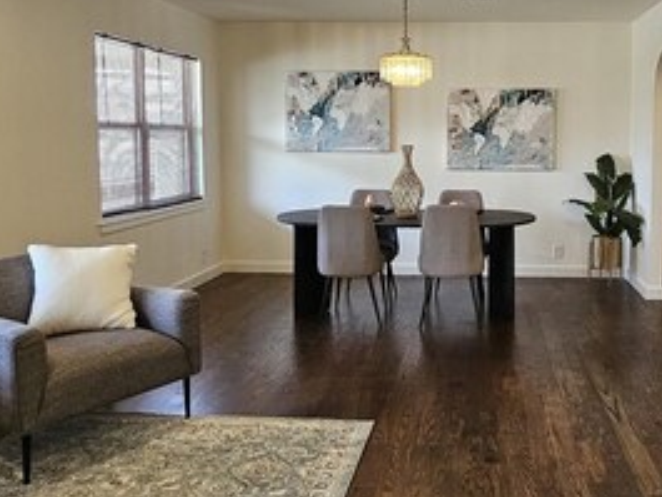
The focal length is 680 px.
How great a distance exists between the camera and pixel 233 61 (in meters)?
6.81

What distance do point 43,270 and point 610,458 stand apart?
8.82ft

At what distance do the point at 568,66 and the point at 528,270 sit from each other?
2018 millimetres

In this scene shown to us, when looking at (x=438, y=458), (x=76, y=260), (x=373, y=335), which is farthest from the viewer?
(x=373, y=335)

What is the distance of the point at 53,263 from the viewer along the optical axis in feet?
11.3

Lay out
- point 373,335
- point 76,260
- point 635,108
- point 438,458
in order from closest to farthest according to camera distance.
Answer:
point 438,458
point 76,260
point 373,335
point 635,108

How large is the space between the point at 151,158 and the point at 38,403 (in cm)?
319

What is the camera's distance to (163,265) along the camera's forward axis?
5921mm

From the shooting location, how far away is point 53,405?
2.95 m

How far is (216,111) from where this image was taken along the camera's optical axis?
22.4ft

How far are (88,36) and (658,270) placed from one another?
4646mm

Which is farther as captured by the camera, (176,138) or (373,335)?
(176,138)

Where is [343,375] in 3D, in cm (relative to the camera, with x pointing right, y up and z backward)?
(11, -71, -398)

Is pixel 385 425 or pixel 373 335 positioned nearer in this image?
pixel 385 425

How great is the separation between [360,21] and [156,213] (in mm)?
2566

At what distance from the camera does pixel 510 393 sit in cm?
354

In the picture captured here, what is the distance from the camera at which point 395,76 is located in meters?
4.99

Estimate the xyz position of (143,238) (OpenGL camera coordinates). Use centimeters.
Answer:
(-135, 10, -554)

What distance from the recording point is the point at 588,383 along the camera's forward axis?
3.62 metres

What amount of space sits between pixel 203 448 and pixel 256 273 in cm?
390

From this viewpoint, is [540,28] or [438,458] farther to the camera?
[540,28]

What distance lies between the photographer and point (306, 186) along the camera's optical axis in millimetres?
6792

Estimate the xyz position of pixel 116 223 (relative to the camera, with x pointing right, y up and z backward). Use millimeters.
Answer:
(-1432, 202, -5128)
